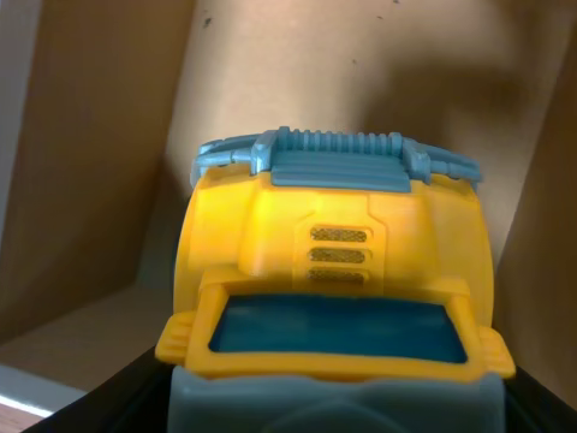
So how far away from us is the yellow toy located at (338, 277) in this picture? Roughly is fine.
Its depth is about 0.07m.

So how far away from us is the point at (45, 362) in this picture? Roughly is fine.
Its depth is about 0.13m.

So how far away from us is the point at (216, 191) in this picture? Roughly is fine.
Its depth is about 0.08m.

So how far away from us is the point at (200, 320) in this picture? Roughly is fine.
Its depth is about 0.07m.

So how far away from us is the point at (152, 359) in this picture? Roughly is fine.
Its depth is about 0.07m.

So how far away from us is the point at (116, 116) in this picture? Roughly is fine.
Its depth is about 0.16m.

